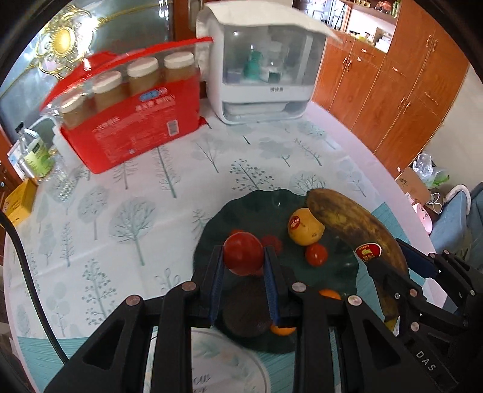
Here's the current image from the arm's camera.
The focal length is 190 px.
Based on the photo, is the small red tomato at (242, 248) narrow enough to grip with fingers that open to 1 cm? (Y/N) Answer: N
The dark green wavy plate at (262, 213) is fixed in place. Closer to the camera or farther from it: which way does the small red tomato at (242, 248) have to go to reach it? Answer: farther
